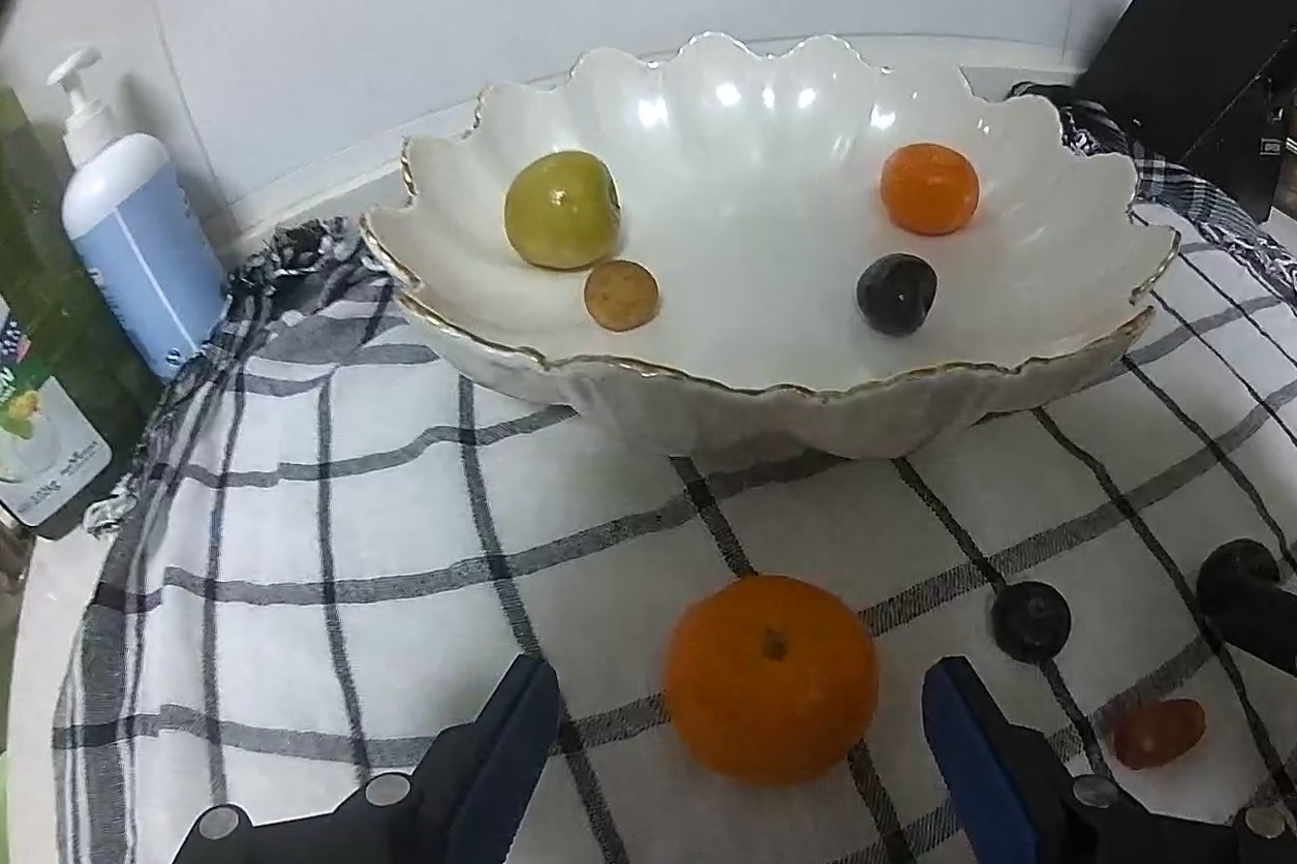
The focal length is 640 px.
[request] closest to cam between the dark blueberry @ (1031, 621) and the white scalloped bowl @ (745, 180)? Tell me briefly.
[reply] The dark blueberry is closer.
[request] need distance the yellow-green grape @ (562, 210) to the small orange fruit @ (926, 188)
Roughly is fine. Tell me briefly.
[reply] It's about 151 millimetres.
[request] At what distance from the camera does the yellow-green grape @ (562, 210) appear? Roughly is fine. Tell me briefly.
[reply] 215 millimetres from the camera.
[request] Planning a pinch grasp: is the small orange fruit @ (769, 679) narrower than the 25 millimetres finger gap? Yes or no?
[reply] No.
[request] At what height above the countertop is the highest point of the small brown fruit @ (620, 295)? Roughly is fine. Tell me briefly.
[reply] It reaches 29 millimetres.
